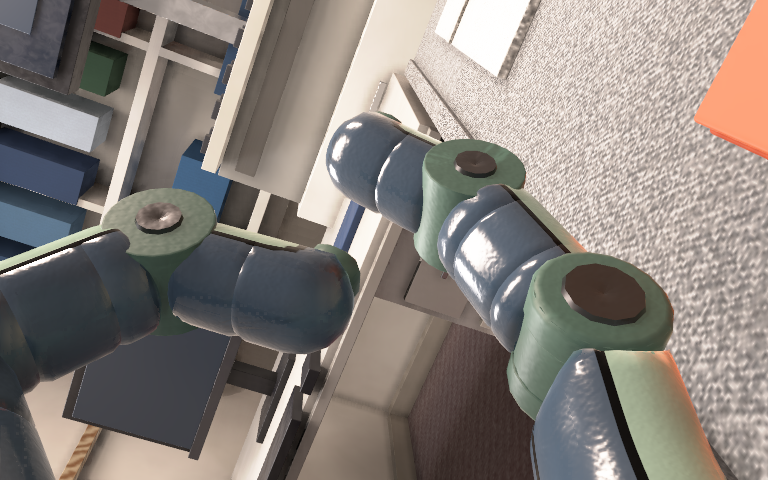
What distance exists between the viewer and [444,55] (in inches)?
56.57

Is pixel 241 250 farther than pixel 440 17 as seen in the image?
No

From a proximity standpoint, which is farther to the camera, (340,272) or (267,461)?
(267,461)

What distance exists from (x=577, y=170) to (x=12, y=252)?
2558 millimetres

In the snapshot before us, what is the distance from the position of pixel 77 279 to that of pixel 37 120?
2694mm

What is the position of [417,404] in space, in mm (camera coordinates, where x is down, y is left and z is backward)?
(742, -151, -3279)

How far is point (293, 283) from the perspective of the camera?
6.5 centimetres

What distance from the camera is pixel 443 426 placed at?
2.87 metres

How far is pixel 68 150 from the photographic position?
2667mm

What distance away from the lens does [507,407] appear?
7.733 ft

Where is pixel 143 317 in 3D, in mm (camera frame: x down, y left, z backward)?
(7, 22, -67)

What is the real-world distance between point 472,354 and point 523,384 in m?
2.81

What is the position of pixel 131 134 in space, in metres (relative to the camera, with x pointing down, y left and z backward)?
(-0.364, 0.872, -2.511)

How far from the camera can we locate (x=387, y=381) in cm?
333.1

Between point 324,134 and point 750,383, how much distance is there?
5.881 feet

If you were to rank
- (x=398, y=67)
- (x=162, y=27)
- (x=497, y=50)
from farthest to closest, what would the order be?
(x=162, y=27)
(x=398, y=67)
(x=497, y=50)

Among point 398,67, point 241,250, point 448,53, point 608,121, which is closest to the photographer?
point 241,250

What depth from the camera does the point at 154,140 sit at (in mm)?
2724

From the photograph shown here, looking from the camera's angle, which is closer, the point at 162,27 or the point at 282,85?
the point at 282,85

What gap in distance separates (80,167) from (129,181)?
183 mm

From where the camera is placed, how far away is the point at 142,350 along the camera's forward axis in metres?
1.91

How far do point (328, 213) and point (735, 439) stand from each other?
5.849 ft

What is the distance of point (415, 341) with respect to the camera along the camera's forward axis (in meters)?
3.27
